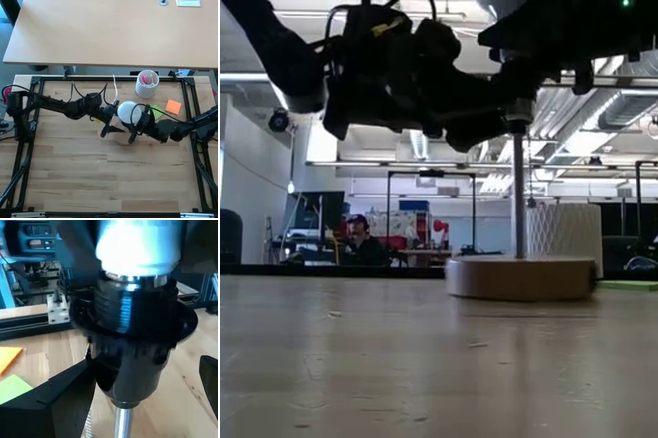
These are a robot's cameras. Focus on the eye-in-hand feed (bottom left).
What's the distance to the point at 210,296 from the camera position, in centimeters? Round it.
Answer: 53 centimeters.
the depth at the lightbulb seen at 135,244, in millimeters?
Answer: 69 millimeters.
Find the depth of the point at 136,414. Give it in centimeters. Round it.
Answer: 28 centimeters.
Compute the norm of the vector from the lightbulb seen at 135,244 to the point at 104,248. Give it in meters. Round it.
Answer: 0.01 meters.
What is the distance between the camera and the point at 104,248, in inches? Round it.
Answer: 3 inches.
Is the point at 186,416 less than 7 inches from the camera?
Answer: No.
